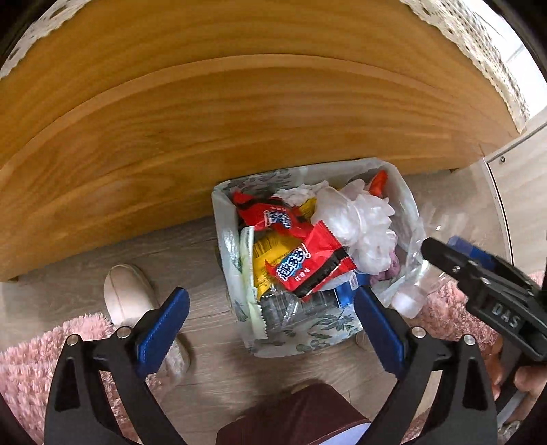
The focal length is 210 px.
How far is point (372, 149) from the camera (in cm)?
24.3
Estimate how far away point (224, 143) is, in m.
0.16
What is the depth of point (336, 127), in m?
0.18
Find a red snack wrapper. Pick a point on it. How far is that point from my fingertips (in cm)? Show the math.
Where the fingertips would meet: at (270, 285), depth: about 13.1 cm
Red snack wrapper: at (320, 258), depth: about 21.8 cm
Ahead = object depth - fingertip depth = 21.8 - 13.1 = 8.7 cm
Right of the fingertips: about 5.3 cm
Down from the fingertips: about -0.5 cm
Straight-line distance = sqrt(ahead^2 + right^2 + down^2) = sqrt(8.7^2 + 5.3^2 + (-0.5)^2) = 10.2 cm
